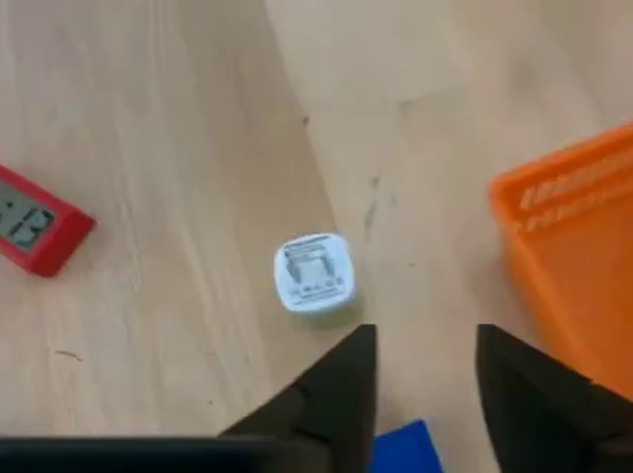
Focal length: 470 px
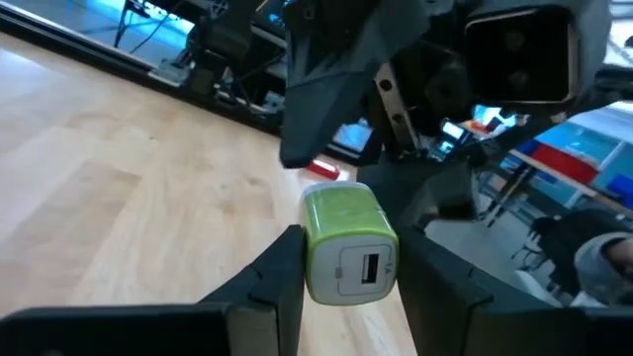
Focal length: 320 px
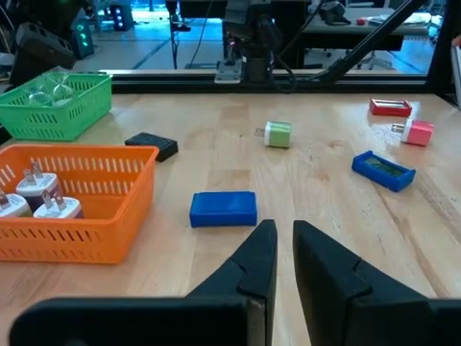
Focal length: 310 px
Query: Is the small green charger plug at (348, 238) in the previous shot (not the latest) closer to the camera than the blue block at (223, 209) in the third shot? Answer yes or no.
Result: Yes
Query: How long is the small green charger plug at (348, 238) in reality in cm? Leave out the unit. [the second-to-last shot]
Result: 4.1
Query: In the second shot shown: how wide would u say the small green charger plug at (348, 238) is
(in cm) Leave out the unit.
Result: 2.6
